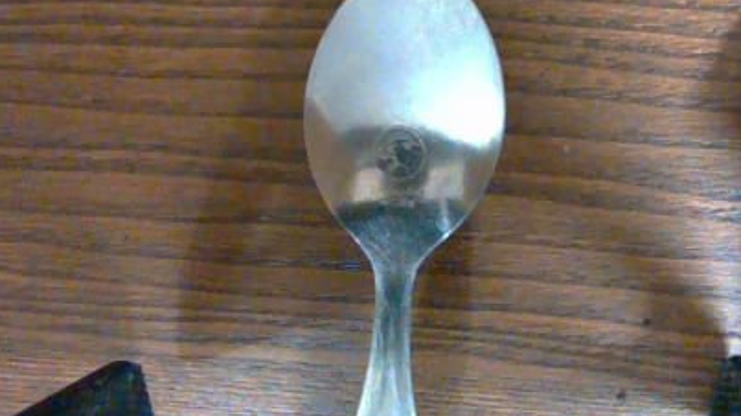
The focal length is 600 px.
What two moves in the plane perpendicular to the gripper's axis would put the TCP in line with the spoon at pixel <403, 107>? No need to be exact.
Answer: left by 0 cm / up by 4 cm
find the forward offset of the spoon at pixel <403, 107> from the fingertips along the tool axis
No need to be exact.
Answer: approx. 1 cm
